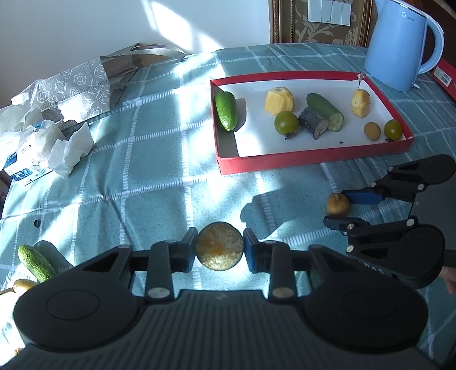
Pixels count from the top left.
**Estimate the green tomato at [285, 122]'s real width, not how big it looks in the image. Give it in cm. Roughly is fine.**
4 centimetres

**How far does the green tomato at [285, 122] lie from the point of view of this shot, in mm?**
268 millimetres

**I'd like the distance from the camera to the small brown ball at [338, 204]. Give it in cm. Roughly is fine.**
20 centimetres

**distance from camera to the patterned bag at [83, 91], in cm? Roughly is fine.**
35 centimetres

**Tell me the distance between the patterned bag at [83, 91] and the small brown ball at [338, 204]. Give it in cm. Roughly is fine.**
49 centimetres

